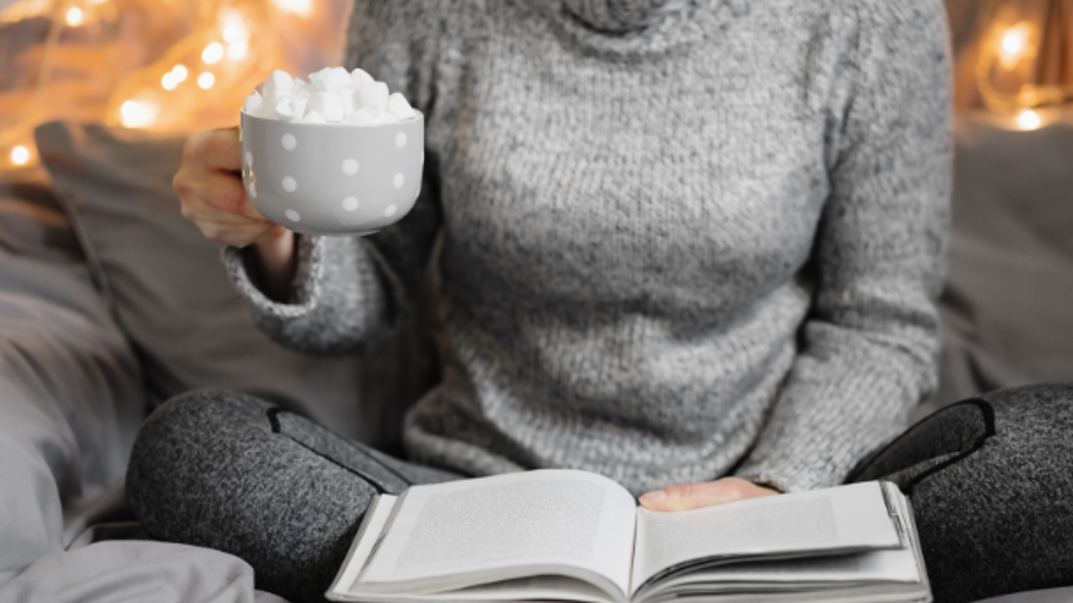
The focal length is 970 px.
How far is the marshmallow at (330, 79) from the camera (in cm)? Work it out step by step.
Opposite edges: (309, 80), (351, 77)
True size ≈ 2.6 cm
Size in pixels = √((351 − 309)² + (80 − 77)²) = 42 px
Depth = focal length × true size / size in pixels = 970 × 2.6 / 42 = 60.0 cm
